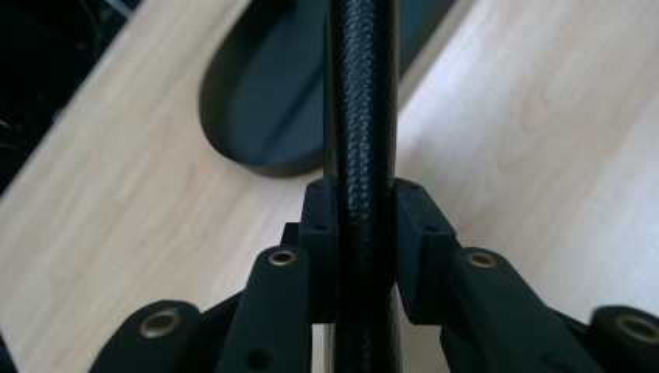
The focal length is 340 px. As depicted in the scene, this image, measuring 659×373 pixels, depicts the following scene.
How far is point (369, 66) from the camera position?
0.315 ft

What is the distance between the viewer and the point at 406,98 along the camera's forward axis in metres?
0.247

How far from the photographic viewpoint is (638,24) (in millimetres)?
204

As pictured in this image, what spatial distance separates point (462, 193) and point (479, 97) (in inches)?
2.70

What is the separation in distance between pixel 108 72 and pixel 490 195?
43.3 centimetres

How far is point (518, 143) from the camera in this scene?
0.210 metres

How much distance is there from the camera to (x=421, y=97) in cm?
24.3

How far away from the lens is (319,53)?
29.0cm

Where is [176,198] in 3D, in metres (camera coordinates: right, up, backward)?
(-0.136, -0.010, -0.299)

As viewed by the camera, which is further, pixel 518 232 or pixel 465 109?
pixel 465 109

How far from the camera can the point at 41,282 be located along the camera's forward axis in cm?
33.1

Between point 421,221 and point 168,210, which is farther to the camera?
point 168,210

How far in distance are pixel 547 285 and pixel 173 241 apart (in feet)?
0.892

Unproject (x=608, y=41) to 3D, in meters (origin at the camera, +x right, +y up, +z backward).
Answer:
(0.172, 0.090, -0.207)

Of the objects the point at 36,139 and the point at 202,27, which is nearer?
the point at 202,27

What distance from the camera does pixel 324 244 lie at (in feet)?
0.257

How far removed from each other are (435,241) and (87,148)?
41.3 centimetres
